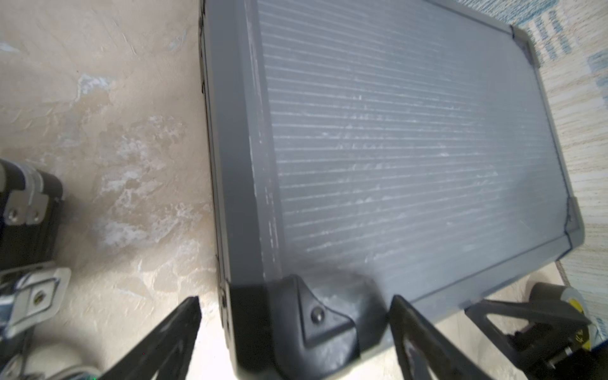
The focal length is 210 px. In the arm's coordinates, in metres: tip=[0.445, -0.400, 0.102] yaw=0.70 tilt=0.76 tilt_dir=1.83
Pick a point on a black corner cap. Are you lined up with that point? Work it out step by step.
Black corner cap: pixel (316, 316)
Where the gripper would land if it went straight down: (294, 304)
Offset right in the picture ≈ -0.002 m
Offset up in the picture ≈ 0.003 m
Picture right, in the arm's axes = (cos(yaw), sin(yaw)) = (cos(0.70), sin(0.70)) = (0.765, 0.644)
Picture up, in the arm's axes = (-sin(yaw), cos(yaw)) = (-0.644, 0.765)
Move = offset right · picture right + offset up · picture up = -0.002 · (0.765, 0.644) + 0.003 · (-0.644, 0.765) = (-0.003, 0.001) m
Goal = tip + move = (0.445, -0.400) + (-0.003, 0.001) = (0.442, -0.399) m
Distance to move = √((-0.003)² + 0.001²) = 0.003 m
Lined up (within 0.02 m)? 0.003 < 0.02, so yes
